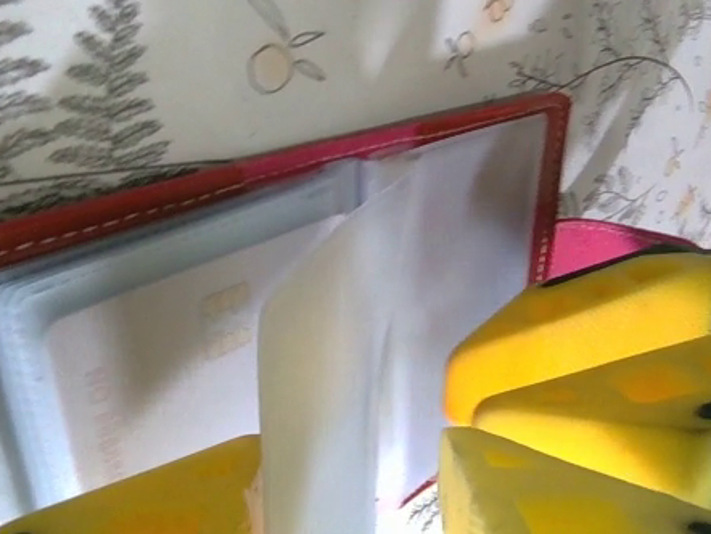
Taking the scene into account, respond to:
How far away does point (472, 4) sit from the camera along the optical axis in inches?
5.12

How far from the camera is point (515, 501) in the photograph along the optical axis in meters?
0.071

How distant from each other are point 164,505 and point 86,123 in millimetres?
49

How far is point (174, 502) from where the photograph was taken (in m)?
0.072

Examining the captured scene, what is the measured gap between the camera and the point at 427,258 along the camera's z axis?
142mm

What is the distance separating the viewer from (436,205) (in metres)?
0.138

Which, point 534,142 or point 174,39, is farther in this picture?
point 534,142

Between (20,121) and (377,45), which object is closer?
(20,121)

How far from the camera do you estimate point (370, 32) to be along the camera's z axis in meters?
0.113

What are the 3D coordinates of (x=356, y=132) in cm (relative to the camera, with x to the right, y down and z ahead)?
(0.0, -2.6, 11.9)

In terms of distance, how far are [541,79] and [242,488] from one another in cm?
12.9

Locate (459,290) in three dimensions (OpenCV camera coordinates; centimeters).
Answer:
(2.5, 0.6, 15.5)

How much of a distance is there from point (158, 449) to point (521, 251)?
0.110m

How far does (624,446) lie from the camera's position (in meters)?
0.090

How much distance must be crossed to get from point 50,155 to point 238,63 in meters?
0.031

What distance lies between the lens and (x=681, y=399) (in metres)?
0.091

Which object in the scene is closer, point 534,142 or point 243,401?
point 243,401

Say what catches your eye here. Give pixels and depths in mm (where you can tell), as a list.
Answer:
- clear pocket leaf (328, 378)
- pale card (135, 367): 91 mm
